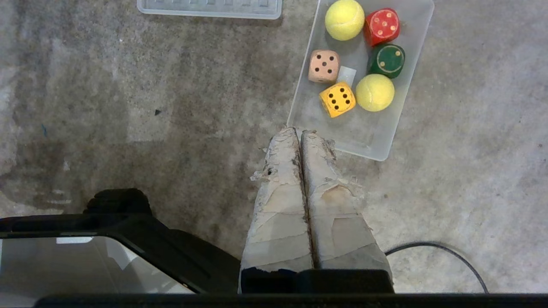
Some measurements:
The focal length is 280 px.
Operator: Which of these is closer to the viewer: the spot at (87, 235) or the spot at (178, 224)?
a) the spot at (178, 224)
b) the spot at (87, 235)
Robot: b
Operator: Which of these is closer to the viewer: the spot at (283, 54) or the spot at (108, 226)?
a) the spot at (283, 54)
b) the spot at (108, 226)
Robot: b
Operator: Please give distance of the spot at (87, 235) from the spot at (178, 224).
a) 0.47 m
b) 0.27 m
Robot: b
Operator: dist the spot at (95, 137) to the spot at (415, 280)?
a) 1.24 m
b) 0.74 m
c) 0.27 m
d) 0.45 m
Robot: b
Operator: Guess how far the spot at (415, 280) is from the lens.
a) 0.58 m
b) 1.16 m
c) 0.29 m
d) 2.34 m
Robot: a
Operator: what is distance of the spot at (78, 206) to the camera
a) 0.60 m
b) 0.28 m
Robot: a
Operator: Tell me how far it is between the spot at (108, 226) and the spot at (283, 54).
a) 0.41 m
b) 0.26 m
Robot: a
